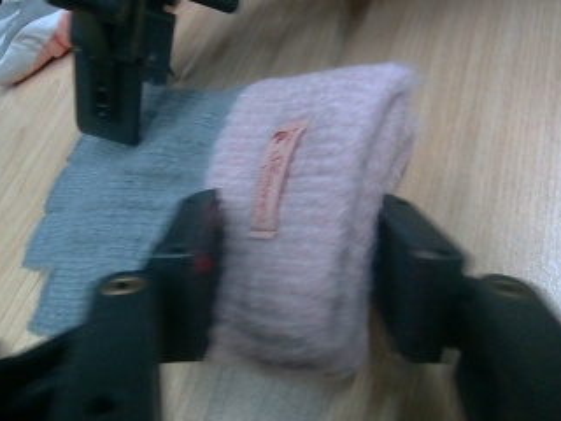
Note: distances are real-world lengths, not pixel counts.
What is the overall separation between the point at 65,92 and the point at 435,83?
9.06 inches

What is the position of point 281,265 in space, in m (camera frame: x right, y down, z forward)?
(0.000, 0.013, 0.088)

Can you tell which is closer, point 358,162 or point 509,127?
point 358,162

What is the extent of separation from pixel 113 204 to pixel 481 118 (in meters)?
0.139

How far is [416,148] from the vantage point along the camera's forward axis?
12.4 cm

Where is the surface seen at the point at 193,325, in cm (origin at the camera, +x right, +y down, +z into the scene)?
(-1.7, 2.3, 7.5)

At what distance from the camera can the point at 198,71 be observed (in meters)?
0.194

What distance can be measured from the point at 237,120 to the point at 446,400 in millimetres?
95

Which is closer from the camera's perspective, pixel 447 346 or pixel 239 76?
pixel 447 346

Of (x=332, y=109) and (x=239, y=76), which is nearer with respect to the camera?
(x=332, y=109)

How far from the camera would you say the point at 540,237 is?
0.098 m

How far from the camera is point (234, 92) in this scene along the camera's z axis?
17.0cm

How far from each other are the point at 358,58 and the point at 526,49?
0.183 ft

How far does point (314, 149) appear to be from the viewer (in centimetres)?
9.6

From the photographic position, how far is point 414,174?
4.72 inches

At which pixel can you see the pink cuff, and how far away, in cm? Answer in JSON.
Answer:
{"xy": [314, 228], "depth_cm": 8.7}

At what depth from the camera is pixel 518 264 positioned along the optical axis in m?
0.097

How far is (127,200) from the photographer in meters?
0.154
